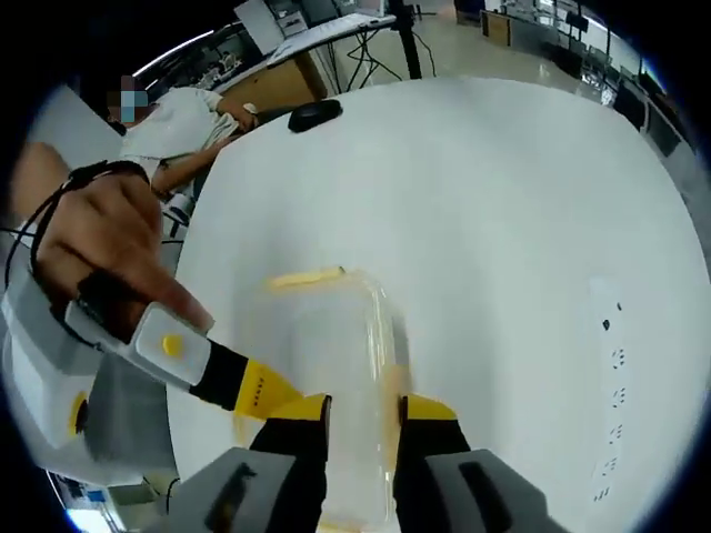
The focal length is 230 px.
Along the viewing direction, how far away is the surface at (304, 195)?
Approximately 280 millimetres
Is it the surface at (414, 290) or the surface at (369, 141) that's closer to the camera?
The surface at (414, 290)
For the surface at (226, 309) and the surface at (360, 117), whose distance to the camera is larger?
The surface at (360, 117)
